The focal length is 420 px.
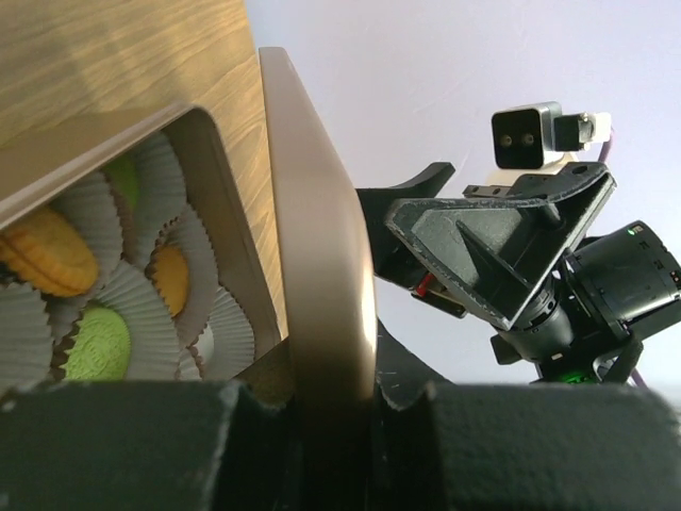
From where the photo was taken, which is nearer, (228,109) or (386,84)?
(228,109)

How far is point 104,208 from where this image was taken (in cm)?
17.4

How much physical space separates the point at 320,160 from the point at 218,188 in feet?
0.58

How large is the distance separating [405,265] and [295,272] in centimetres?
22.9

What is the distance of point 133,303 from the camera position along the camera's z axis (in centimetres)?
20.2

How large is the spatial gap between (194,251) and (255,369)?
186 millimetres

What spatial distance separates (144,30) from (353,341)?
0.877 ft

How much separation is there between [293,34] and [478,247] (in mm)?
380

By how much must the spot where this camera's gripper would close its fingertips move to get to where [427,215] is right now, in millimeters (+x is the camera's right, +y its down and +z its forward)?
(40, -37, 40)

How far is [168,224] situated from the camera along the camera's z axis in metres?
0.22

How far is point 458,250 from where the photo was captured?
7.84 inches

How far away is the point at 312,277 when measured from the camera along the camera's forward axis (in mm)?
65

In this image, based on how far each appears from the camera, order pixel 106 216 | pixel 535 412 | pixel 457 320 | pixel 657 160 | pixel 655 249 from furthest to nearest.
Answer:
pixel 457 320 → pixel 657 160 → pixel 655 249 → pixel 106 216 → pixel 535 412

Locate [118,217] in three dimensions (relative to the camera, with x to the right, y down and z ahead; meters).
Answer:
(-0.100, -0.018, 0.183)

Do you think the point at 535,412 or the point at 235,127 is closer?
the point at 535,412

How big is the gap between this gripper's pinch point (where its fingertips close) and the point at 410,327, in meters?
0.61

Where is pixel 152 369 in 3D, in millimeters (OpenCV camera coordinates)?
(-99, 58, 214)

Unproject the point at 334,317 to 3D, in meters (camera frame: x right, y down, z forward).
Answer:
(-0.002, 0.009, 0.066)

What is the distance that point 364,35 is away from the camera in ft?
1.51

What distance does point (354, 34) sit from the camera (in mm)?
460

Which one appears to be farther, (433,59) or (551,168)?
(433,59)

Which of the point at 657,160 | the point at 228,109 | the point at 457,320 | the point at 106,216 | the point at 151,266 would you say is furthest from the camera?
the point at 457,320

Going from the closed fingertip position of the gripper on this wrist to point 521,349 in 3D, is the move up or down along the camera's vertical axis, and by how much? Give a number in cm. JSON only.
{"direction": "down", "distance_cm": 4.6}

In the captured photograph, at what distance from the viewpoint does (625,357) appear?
0.27 metres

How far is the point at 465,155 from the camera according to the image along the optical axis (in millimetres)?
530

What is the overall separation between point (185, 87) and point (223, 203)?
0.353 ft

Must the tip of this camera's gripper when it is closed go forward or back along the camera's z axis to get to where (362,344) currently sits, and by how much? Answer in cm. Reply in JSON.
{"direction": "back", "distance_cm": 8.2}
